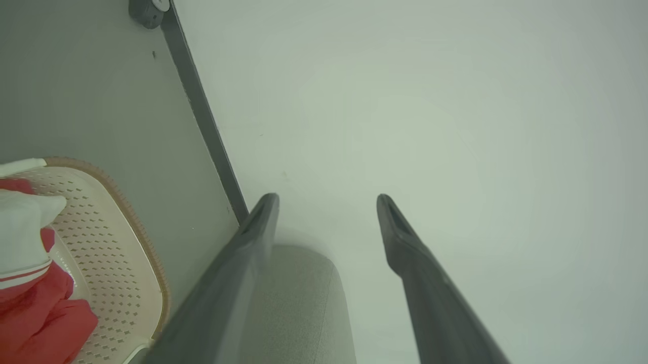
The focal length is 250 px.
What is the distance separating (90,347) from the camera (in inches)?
13.24

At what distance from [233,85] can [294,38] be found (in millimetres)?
193

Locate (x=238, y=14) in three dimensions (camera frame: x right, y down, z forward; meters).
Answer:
(-0.194, -0.396, 0.530)

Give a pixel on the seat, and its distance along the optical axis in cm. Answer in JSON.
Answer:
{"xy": [298, 303], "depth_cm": 64.2}

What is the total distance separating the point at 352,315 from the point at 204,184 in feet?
2.439

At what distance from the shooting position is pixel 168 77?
58.0 centimetres

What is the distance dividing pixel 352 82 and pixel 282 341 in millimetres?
622

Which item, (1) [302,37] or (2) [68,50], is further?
(1) [302,37]

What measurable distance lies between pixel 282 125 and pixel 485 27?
1.602 ft

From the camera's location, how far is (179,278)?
1.957ft

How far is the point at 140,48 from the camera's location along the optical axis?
0.507m

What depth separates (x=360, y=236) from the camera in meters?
0.789

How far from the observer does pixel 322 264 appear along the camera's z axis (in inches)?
31.05

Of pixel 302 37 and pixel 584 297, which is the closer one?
pixel 302 37

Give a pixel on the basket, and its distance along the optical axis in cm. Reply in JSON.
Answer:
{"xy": [127, 263], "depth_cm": 37.3}

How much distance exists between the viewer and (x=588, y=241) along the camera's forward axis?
0.638m

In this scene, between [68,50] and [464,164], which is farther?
[464,164]

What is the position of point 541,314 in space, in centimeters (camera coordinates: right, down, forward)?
(72.8, 40.9, 79.3)

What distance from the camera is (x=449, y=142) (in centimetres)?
59.9
